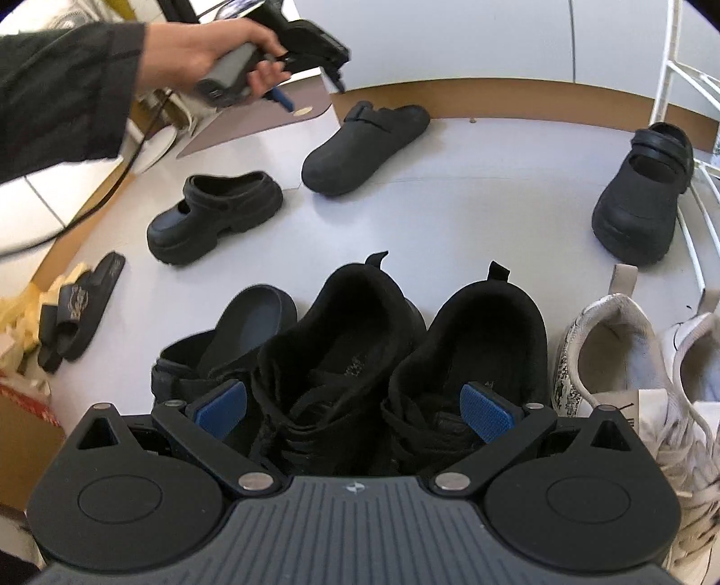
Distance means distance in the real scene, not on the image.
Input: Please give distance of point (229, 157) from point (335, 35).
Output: Around 43.7 centimetres.
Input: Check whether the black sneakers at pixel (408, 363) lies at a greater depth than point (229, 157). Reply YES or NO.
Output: NO.
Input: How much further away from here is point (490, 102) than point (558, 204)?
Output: Around 13.7 centimetres.
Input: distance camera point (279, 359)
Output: Around 24.3 centimetres.
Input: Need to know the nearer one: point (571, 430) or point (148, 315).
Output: Point (571, 430).
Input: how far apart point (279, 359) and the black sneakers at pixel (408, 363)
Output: Around 9.8 centimetres.
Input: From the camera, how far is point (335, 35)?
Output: Around 45.8 centimetres.
